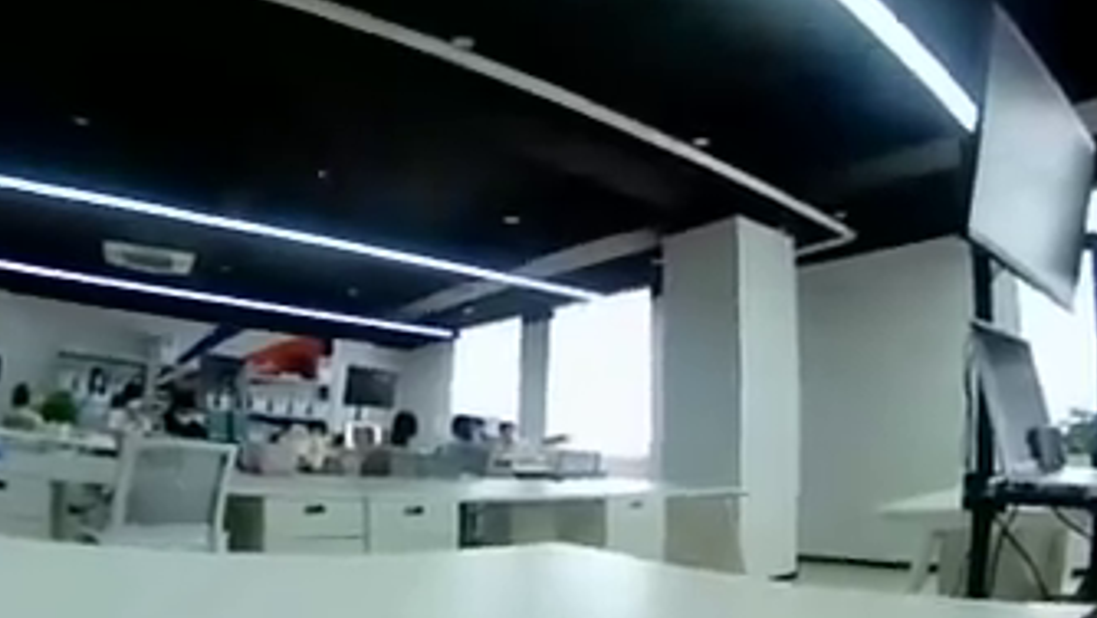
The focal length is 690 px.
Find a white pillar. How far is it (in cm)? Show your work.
Pixel: (730, 290)
Opposite edges: (661, 397), (799, 397)
Size in pixels = 799 - 661 = 138 px
True size ≈ 103.4 cm
Depth = focal length × true size / size in pixels = 690 × 103.4 / 138 = 517.0 cm
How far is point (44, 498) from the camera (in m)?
1.725
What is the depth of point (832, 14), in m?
2.949
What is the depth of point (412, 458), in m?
4.029
